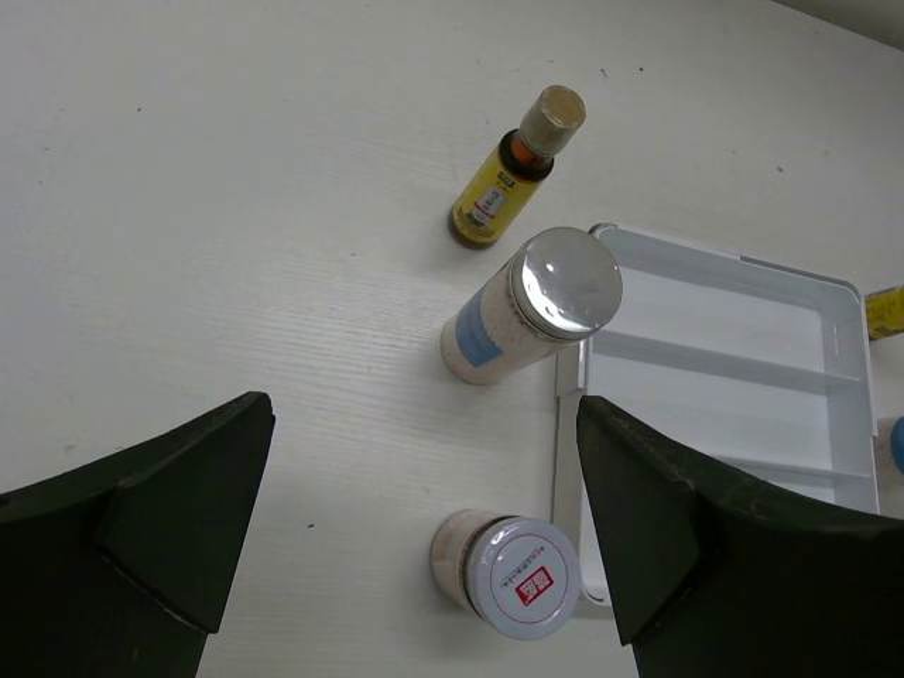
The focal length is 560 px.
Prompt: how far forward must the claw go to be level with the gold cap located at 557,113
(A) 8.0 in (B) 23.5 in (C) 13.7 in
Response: (A)

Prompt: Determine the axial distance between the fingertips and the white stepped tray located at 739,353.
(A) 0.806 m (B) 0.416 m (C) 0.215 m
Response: (C)

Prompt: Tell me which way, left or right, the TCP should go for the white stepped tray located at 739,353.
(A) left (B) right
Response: (B)

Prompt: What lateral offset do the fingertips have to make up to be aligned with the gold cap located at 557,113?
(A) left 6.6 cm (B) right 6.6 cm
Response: (B)

